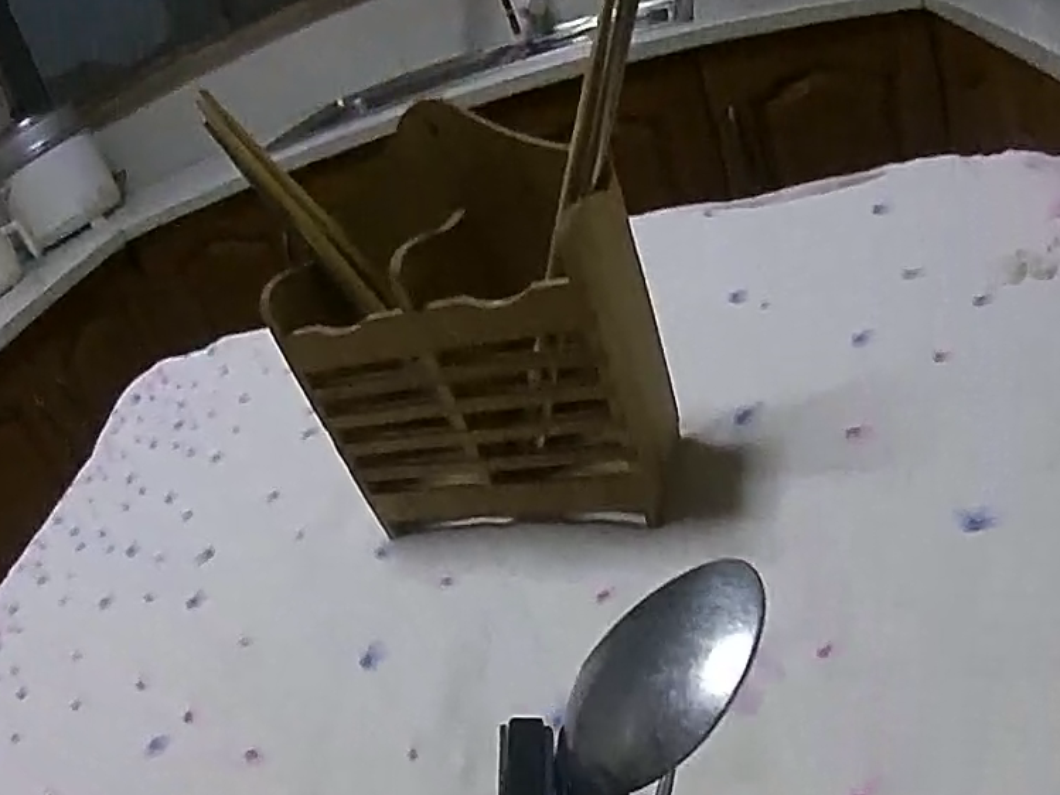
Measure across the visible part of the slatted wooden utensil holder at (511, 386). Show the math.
Physical size ≈ 18.9 cm
Edges: (407, 114), (511, 518)
Size in the image = √((511 - 407)² + (518 - 114)²) = 417 px
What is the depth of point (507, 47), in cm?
154.6
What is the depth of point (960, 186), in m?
0.516
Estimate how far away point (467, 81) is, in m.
1.265
